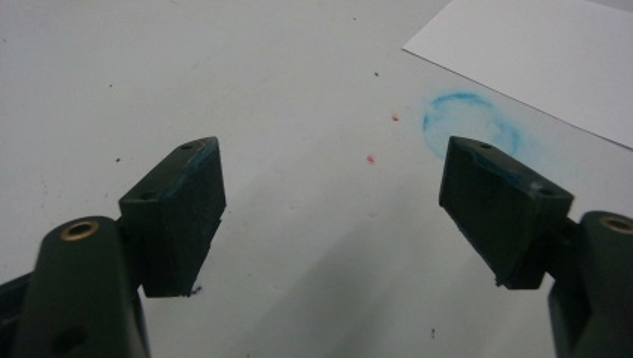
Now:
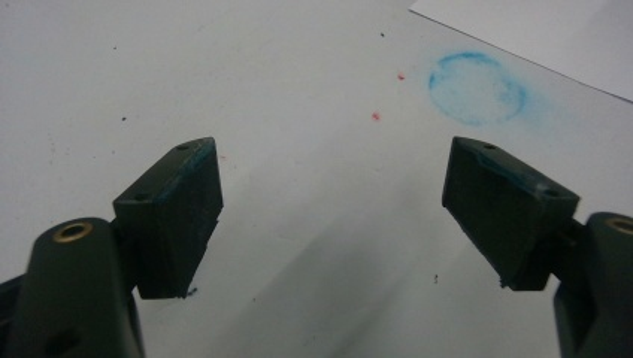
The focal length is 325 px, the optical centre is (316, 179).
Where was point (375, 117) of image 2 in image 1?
[370, 160]
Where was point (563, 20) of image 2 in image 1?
[554, 61]
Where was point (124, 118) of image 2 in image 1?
[117, 159]
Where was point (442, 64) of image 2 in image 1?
[436, 105]
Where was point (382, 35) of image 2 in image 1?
[376, 74]
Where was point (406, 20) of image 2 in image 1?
[400, 59]
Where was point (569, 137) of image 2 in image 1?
[564, 183]
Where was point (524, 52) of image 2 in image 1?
[517, 94]
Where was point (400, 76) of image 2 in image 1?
[394, 117]
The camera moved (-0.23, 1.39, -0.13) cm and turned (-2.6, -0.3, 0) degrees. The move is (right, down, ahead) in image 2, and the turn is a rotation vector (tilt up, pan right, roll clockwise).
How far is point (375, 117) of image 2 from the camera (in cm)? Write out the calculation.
In image 1: (370, 160)
Lens distortion: small
With the camera's turn undone = (370, 160) rotated by (2.6, 0.3, 0) degrees = (372, 145)
Disparity in y = 145 - 117 = 28 px
Pixels from centre = 145 - 179 = -34 px
Depth = (focal length * move down - pixels from centre * move ahead) / disparity = (325 * 1.39 - (-34) * (-0.13)) / 28 = (451.75 - 4.42) / 28 = 447.33 / 28 = 16.0 cm
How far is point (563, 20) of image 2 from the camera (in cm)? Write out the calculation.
In image 1: (554, 61)
Lens distortion: small
With the camera's turn undone = (554, 61) rotated by (2.6, 0.3, 0) degrees = (561, 44)
Disparity in y = 44 - 20 = 24 px
Pixels from centre = 44 - 179 = -135 px
Depth = (focal length * move down - pixels from centre * move ahead) / disparity = (325 * 1.39 - (-135) * (-0.13)) / 24 = (451.75 - 17.55) / 24 = 434.2 / 24 = 18.1 cm
